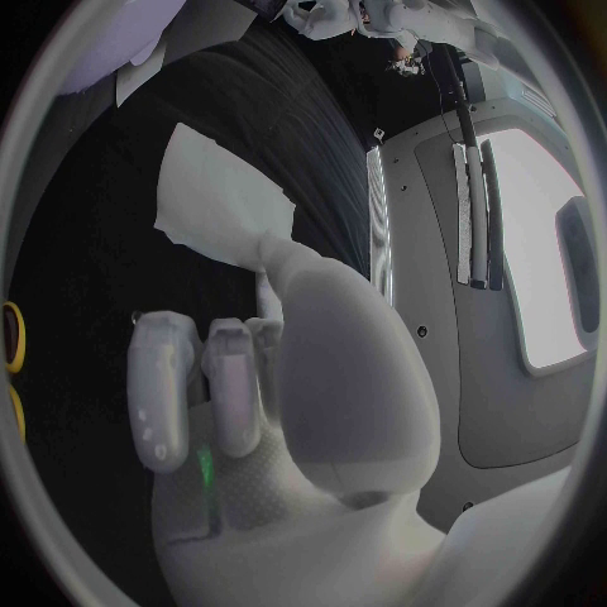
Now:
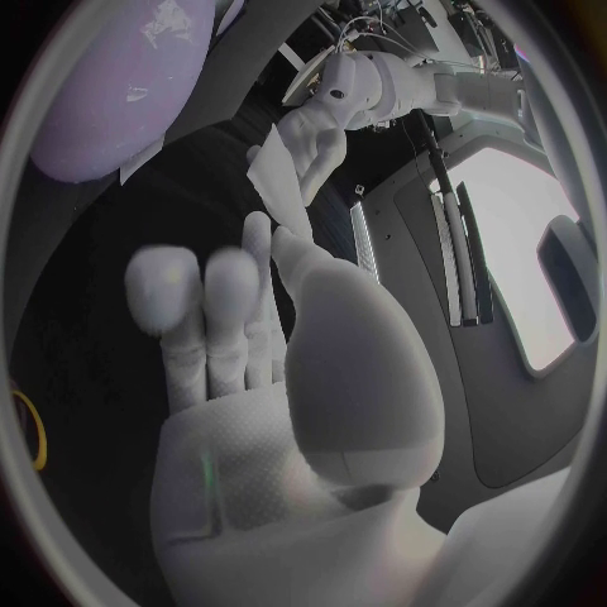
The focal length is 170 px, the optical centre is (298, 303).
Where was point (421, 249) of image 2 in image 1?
[437, 207]
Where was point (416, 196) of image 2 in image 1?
[439, 151]
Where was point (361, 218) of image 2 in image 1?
[377, 163]
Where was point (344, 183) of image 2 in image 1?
[363, 124]
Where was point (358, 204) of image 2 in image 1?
[376, 149]
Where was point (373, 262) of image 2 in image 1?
[385, 211]
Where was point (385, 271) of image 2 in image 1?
[396, 221]
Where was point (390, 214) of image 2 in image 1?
[408, 164]
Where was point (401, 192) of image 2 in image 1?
[423, 145]
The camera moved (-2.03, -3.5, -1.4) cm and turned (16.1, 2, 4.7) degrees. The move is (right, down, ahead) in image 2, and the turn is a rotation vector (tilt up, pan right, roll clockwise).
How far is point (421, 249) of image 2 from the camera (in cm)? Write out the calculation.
In image 1: (437, 207)
Lens distortion: too large to triangulate
Depth by eye: about 170.2 cm
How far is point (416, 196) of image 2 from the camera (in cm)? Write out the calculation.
In image 1: (439, 151)
Lens distortion: too large to triangulate
Depth by eye: about 198.7 cm
